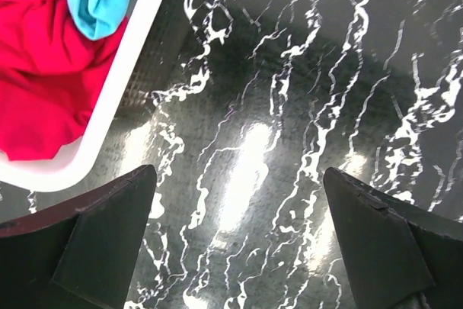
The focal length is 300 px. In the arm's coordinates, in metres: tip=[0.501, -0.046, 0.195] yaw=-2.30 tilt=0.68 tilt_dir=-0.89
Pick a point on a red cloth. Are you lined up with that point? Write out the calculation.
Red cloth: at (54, 70)
Spot straight below the gripper: (221, 120)
Gap right in the image: about -0.144 m
Gap up in the image: about 0.051 m
Image right, in the arm's axes = (cos(yaw), sin(yaw)) = (cos(-2.30), sin(-2.30)) = (-0.666, -0.746)
Image up, in the arm's axes = (-sin(yaw), cos(yaw)) = (0.746, -0.666)
Move = gap right * image right + gap up * image up = -0.144 * (-0.666, -0.746) + 0.051 * (0.746, -0.666) = (0.134, 0.073) m
Target = tip + move = (0.501, -0.046) + (0.134, 0.073) = (0.635, 0.027) m
Length of the move = sqrt(0.134^2 + 0.073^2) = 0.153 m
Lined up (within 0.02 m)? 0.153 >= 0.02, so no
